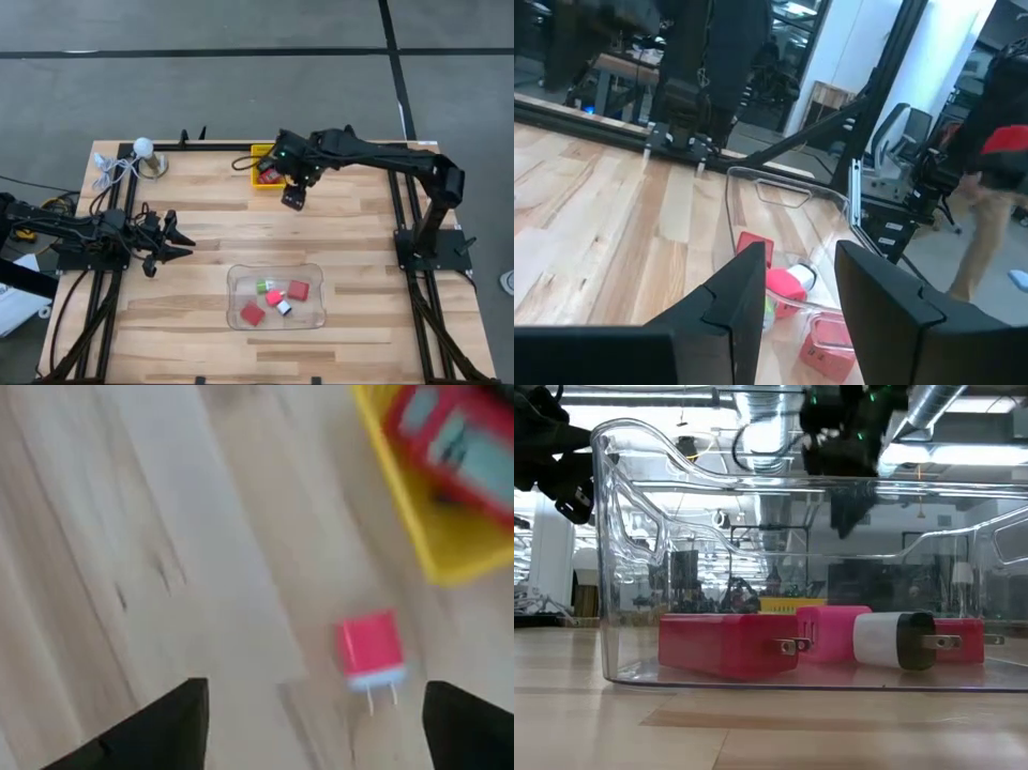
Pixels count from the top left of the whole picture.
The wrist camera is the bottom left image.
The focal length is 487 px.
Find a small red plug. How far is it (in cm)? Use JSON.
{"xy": [371, 649], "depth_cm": 24.4}
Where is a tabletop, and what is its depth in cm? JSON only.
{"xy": [93, 541], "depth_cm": 27.7}
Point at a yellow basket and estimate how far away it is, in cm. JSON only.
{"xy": [508, 541], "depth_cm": 21.9}
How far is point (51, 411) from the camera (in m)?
0.28
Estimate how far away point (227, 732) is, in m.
0.28
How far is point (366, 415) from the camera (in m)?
0.21
